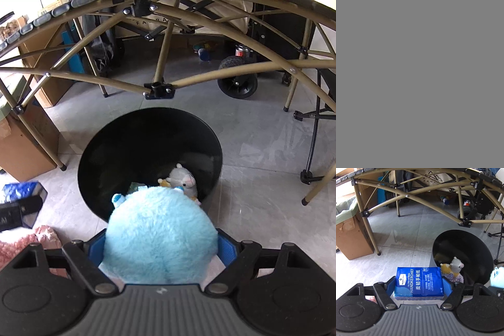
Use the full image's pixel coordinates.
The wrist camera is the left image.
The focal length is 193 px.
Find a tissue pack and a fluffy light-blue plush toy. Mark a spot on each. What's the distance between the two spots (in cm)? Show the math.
Tissue pack: pixel (22, 191), depth ≈ 15.7 cm
Fluffy light-blue plush toy: pixel (161, 232), depth ≈ 10.8 cm
Offset in the image plane ≈ 14.3 cm
Depth offset = 15.7 - 10.8 = 4.9 cm
Distance = √(offset in the image plane² + depth offset²) = √(14.3² + 4.9²) = 15.1 cm
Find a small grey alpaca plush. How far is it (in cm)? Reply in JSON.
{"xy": [183, 181], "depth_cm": 42.0}
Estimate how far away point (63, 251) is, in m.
0.08
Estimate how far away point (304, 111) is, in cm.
64.6
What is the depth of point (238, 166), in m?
0.56
